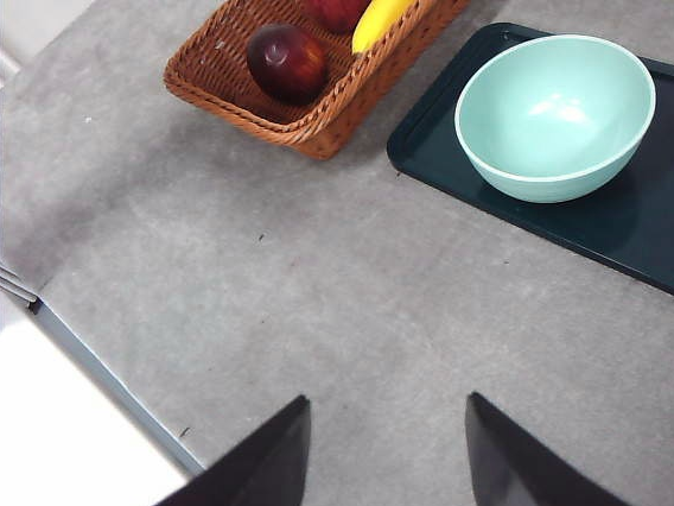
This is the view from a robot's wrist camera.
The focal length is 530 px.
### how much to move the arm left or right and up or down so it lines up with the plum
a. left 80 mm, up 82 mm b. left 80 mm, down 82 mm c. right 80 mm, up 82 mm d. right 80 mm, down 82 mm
a

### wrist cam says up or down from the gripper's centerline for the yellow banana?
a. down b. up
b

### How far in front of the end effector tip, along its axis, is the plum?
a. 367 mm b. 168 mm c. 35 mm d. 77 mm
a

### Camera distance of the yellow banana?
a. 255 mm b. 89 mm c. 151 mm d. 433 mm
d

